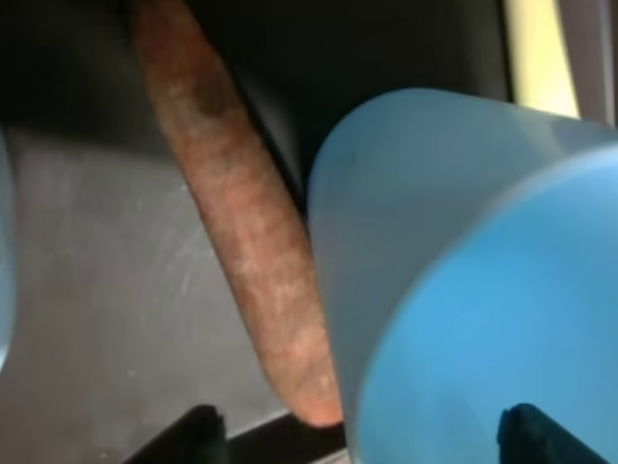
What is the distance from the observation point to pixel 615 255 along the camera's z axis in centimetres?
10.9

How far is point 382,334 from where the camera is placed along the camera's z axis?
0.07 m

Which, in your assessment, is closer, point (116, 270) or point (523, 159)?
point (523, 159)

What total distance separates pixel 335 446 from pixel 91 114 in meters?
0.12

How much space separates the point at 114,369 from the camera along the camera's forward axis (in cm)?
16.3

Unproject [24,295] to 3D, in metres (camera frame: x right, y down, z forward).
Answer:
(-0.073, 0.017, 0.148)

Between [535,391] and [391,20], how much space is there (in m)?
0.09

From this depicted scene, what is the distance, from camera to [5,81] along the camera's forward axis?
12.5 cm

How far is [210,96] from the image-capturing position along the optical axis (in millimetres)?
118

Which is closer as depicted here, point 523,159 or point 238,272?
point 523,159

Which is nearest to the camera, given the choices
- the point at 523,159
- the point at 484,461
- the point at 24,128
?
the point at 523,159

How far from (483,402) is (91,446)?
12.2cm

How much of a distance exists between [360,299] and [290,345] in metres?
0.06

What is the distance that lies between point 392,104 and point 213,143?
42 millimetres

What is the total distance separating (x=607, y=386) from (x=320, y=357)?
0.227 ft

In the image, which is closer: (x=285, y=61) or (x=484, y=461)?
(x=484, y=461)

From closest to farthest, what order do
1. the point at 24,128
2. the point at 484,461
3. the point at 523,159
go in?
the point at 523,159 → the point at 484,461 → the point at 24,128

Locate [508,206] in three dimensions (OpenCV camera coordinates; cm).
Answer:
(2.5, -0.3, 6.6)

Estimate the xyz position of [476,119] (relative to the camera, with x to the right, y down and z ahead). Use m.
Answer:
(0.030, -0.020, 0.096)

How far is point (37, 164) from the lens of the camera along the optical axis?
0.439 ft

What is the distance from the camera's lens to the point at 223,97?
12.0 cm

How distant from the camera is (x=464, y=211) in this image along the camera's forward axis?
0.07 m

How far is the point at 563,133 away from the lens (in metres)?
0.08
